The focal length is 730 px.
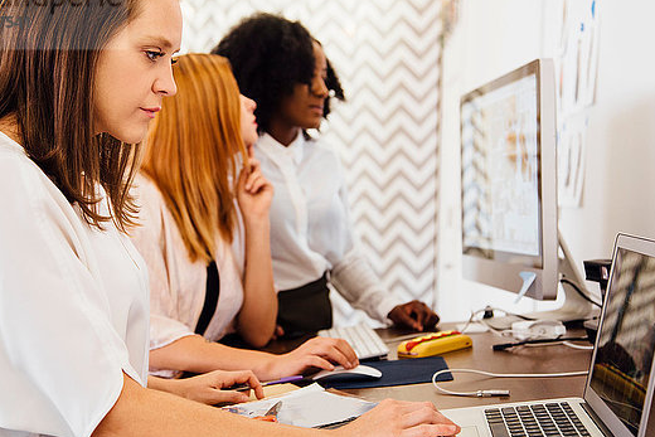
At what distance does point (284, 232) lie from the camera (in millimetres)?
1988

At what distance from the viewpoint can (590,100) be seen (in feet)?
6.08

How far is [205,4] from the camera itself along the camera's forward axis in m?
3.81

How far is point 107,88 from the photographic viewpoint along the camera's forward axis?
87 cm

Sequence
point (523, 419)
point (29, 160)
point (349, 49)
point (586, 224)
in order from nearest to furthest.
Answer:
point (29, 160) → point (523, 419) → point (586, 224) → point (349, 49)

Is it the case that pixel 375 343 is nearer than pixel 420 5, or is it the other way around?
pixel 375 343

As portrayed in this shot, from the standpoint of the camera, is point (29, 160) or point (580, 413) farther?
point (580, 413)

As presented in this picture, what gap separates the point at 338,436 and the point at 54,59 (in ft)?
1.75

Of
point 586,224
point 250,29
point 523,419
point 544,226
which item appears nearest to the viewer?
point 523,419

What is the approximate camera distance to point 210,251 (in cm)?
161

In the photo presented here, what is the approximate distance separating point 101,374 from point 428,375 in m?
0.69

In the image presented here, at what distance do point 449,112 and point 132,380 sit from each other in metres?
3.09

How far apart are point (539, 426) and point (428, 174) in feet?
10.0

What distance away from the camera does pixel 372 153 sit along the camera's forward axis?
3.88 metres

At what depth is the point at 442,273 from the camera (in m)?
3.84

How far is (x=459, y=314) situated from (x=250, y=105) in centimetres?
198

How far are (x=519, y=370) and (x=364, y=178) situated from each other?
2632mm

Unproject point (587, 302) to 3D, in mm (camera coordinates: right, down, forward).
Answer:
(603, 196, 1704)

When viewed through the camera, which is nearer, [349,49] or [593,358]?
[593,358]

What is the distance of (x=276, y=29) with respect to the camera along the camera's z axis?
225cm

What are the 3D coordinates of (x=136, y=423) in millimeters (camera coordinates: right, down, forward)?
(-199, 214, 762)

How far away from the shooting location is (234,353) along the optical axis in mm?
1391

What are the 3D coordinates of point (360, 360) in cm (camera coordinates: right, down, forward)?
(7, 28, 146)
